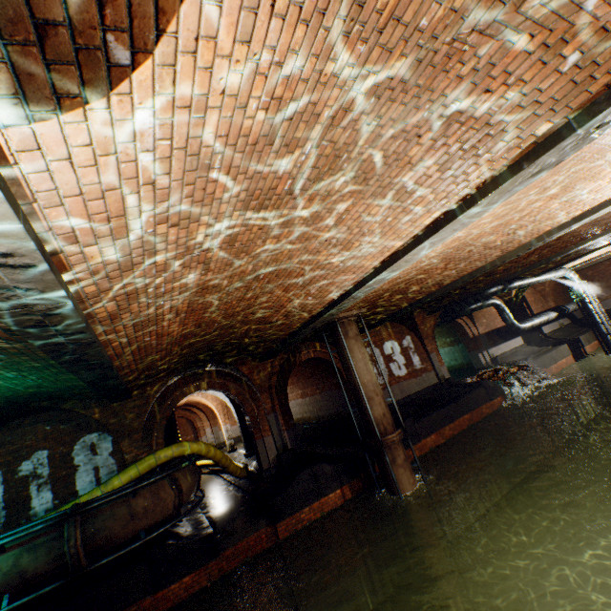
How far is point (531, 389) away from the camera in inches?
653

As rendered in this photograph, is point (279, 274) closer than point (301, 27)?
No

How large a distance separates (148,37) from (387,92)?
67.6 inches

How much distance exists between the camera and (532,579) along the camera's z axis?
32.0 feet

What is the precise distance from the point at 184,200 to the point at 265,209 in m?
0.93

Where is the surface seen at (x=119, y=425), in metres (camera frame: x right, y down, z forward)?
(-6.15, 3.97, 10.12)

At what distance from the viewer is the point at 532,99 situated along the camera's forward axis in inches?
107

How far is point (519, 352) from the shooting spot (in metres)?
20.4

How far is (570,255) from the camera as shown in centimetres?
1465

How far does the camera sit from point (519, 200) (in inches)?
226

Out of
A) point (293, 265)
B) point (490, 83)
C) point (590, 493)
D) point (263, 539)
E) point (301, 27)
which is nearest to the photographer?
point (301, 27)

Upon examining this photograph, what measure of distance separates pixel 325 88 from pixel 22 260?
95.8 inches

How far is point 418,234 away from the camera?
15.3 feet

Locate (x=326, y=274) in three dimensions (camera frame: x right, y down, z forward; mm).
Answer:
(376, -569, 5598)

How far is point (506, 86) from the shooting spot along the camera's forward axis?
2.58 meters

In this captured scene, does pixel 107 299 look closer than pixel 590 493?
Yes

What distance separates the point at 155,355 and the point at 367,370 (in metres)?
6.59

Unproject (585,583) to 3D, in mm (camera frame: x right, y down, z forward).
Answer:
(8484, 8426, 9250)

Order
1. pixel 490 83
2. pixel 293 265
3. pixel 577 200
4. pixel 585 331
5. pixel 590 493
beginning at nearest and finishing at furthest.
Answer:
pixel 490 83
pixel 293 265
pixel 577 200
pixel 590 493
pixel 585 331

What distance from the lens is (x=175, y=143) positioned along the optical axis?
2055 millimetres

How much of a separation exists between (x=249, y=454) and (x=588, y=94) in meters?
17.9

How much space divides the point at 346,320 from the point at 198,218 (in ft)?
27.2

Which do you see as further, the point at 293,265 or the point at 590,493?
the point at 590,493
